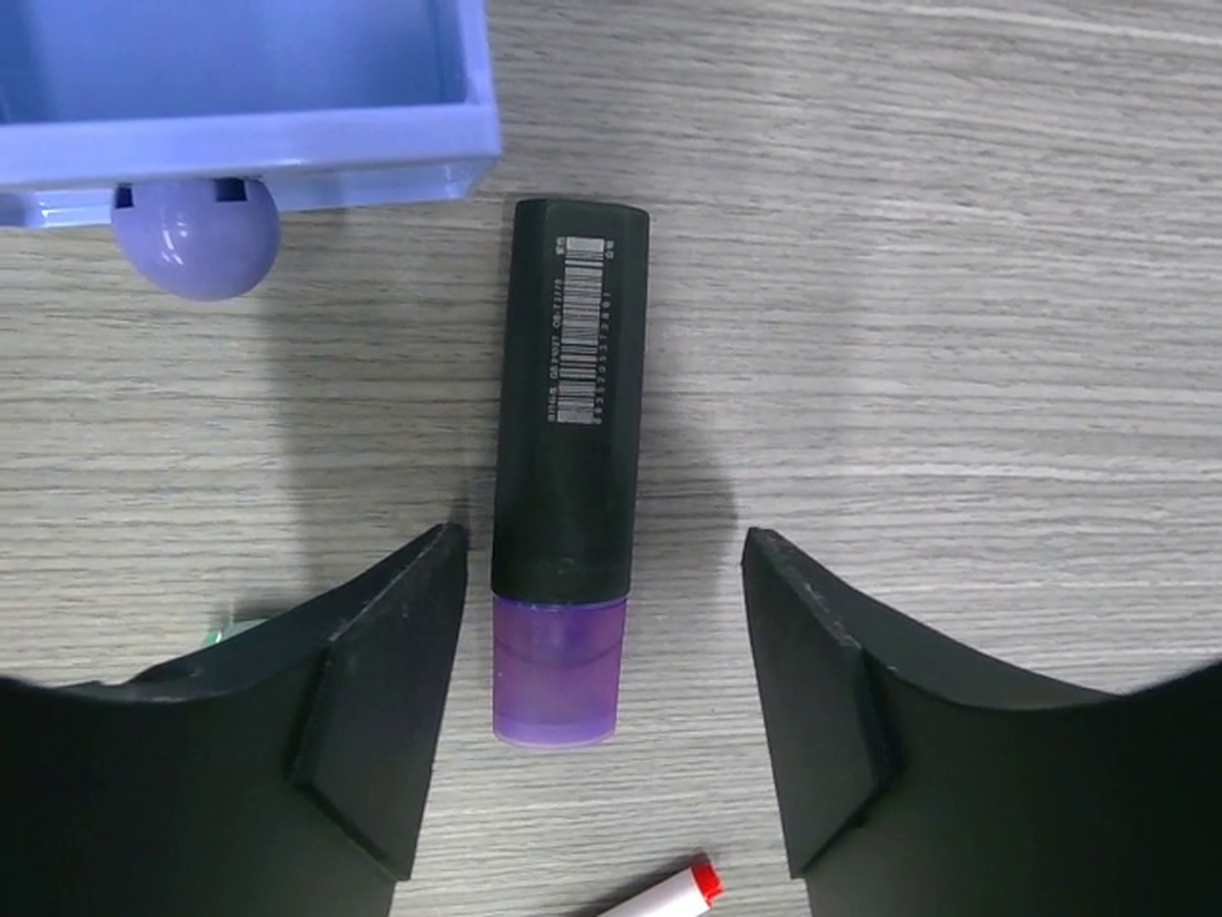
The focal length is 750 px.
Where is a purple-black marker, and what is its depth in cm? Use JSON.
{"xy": [579, 276], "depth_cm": 12.8}
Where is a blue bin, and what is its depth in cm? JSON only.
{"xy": [350, 113], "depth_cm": 6.2}
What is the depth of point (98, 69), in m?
0.120
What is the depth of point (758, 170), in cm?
14.2
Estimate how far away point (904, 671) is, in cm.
7.8
